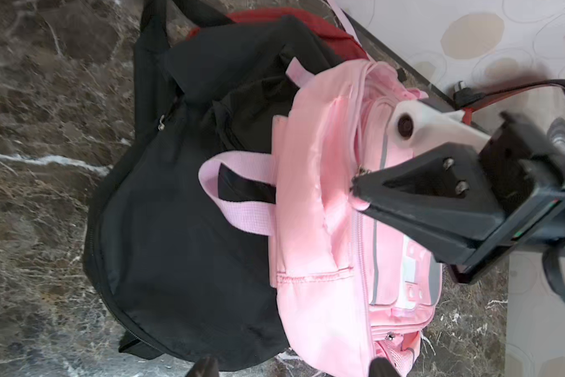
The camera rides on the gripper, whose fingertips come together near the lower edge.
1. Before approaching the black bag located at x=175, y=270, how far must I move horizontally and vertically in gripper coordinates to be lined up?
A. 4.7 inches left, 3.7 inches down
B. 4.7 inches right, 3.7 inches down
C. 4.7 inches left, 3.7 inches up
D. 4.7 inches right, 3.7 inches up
A
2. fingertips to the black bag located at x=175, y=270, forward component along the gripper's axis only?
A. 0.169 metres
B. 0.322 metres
A
